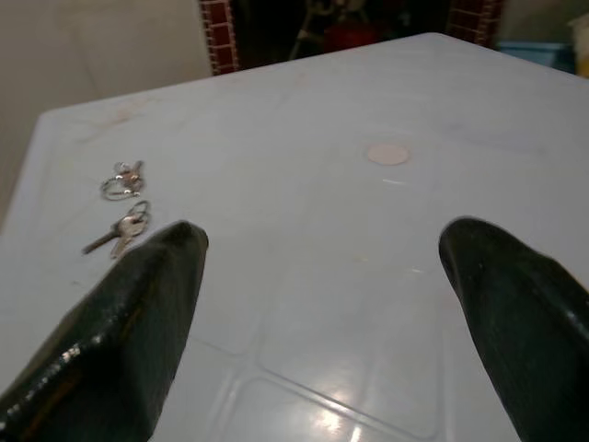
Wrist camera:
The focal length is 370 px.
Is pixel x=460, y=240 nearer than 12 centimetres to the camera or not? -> Yes.
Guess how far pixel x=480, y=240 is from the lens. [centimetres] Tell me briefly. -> Around 8.4 centimetres.
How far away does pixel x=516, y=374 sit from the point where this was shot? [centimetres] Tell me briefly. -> About 7.2 centimetres from the camera.
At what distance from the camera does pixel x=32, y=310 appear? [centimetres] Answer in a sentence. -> The camera is 26.5 centimetres from pixel x=32, y=310.
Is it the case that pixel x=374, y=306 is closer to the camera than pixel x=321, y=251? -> Yes.
